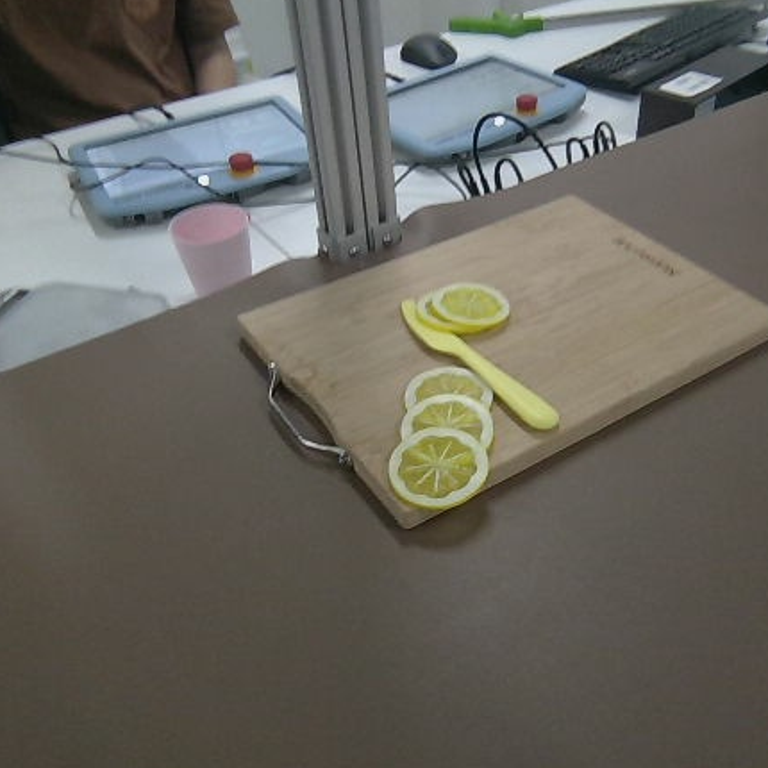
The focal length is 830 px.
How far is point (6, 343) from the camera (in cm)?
74.0
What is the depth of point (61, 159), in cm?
111.0
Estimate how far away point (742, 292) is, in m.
0.66
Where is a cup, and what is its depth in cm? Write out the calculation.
Location: (211, 231)
Edges: (182, 257), (246, 231)
Size in the image = √((246 - 182)² + (257 - 231)²) = 69 px
True size ≈ 6.5 cm
Distance from the camera = focal length × true size / size in the image = 830 × 6.5 / 69 = 78.2 cm
